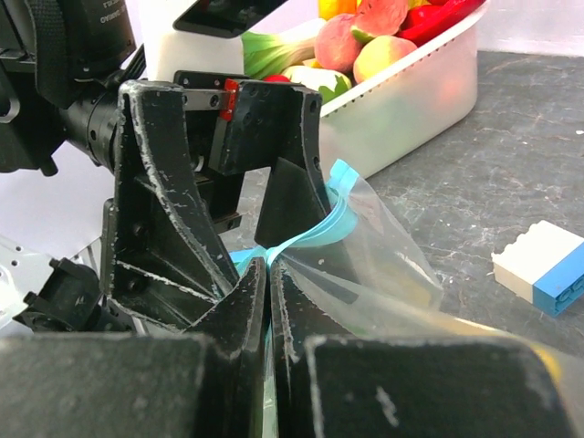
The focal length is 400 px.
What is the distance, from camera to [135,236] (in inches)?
6.58

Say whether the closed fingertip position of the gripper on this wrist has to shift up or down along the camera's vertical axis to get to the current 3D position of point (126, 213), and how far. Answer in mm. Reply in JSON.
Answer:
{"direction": "up", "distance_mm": 20}

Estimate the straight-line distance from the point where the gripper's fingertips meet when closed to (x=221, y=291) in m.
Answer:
0.02

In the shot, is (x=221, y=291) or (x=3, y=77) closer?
(x=221, y=291)

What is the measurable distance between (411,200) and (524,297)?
0.18 metres

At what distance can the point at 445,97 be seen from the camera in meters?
0.52

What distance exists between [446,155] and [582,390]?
1.043 feet

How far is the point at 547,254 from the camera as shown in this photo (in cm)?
35.2

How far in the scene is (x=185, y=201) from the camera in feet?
0.50

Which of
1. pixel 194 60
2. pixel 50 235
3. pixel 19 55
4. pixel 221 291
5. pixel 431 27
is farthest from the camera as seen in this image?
pixel 50 235

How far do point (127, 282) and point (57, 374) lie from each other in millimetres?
154

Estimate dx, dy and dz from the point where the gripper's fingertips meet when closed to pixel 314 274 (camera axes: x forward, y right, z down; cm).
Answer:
(-0.3, 1.7, 0.3)

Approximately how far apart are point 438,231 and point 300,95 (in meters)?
0.30

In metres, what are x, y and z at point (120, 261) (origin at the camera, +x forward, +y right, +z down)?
(0.166, -0.074, 0.018)

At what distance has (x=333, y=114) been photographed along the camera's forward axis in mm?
460

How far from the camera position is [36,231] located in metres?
0.70

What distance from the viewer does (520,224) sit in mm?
420

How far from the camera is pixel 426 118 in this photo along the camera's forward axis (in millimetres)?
528

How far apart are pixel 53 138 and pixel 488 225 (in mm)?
416

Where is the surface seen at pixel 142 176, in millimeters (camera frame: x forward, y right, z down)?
(156, -60, -17)

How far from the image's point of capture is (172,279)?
0.17 meters

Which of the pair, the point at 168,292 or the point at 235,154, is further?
the point at 235,154

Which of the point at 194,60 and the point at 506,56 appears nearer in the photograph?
the point at 194,60

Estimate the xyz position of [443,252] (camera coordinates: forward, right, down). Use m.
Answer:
(0.433, 0.163, 0.036)

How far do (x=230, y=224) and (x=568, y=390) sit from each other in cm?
27.8

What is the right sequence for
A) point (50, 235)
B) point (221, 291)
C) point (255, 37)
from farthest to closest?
point (50, 235)
point (255, 37)
point (221, 291)

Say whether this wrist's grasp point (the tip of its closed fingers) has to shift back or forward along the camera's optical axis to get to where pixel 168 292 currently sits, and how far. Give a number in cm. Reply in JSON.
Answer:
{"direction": "forward", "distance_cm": 2.5}
